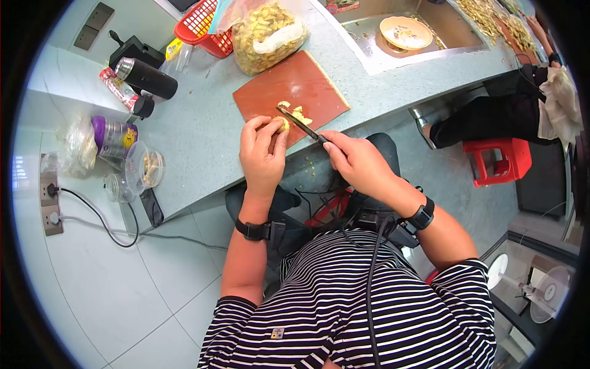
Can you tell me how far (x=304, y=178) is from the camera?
116.1cm

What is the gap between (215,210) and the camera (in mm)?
925

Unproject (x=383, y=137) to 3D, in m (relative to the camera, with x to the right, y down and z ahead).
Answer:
(0.281, -0.143, 0.594)

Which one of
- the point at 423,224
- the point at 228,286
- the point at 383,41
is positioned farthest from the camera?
the point at 383,41

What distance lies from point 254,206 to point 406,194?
0.911 ft

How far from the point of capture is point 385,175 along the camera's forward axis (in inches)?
11.13

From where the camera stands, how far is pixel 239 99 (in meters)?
0.393

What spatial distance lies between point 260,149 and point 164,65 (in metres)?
0.519

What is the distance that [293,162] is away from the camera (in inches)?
45.61

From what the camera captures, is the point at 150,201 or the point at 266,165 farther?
the point at 150,201

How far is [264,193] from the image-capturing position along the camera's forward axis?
355mm

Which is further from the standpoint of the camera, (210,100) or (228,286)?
(210,100)

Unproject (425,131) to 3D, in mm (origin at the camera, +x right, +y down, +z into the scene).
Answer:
(813, -307, 1008)

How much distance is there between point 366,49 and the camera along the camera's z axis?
1.894 feet

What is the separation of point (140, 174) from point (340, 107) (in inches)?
23.34

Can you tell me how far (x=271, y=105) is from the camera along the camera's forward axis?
1.246ft

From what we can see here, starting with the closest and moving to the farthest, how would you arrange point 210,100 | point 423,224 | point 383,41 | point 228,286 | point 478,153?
point 423,224, point 228,286, point 210,100, point 383,41, point 478,153

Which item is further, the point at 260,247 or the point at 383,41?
the point at 383,41

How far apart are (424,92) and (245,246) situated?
528 mm

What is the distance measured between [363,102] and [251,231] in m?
0.355

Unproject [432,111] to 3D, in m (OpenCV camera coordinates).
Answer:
(0.903, -0.463, 1.011)

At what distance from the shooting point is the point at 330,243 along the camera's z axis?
0.408 m

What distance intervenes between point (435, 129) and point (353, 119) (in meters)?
0.967
